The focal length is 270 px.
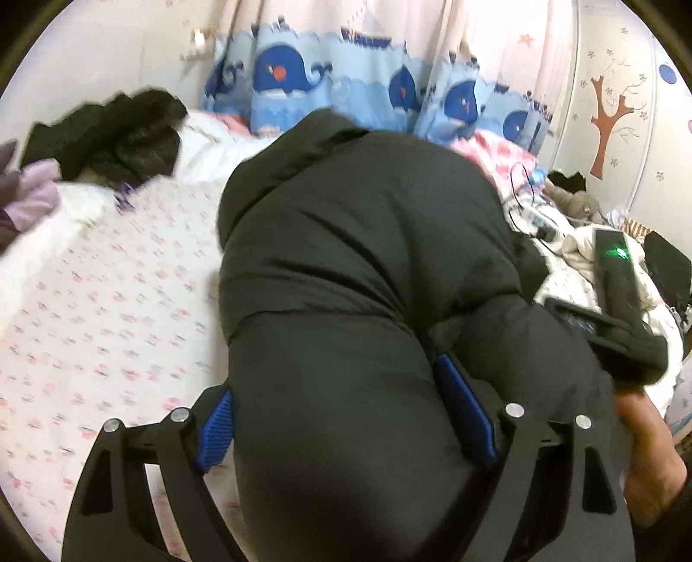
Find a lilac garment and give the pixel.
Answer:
(30, 195)

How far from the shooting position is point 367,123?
900 millimetres

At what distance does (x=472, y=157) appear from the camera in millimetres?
725

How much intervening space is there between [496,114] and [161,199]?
133.9cm

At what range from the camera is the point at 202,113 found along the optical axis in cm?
68.4

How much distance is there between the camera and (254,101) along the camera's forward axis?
73.2 centimetres

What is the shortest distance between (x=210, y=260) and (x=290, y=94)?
0.793 meters

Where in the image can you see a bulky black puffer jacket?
(368,242)

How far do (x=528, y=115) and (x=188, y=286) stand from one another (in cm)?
155.9

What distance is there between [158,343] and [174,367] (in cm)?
3.8

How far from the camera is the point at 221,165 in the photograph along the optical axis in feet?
2.001

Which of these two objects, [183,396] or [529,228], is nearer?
[183,396]

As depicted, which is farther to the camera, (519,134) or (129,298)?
(519,134)

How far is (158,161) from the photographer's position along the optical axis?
498 mm

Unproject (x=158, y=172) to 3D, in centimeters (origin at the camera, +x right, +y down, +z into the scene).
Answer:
(-48.8, -29.6, 50.3)

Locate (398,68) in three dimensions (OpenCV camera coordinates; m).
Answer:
(0.201, -0.877, 0.770)

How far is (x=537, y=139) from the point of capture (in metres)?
1.012

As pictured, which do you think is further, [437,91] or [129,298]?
[437,91]

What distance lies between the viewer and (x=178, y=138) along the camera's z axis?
0.559 metres

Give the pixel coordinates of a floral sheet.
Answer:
(108, 303)
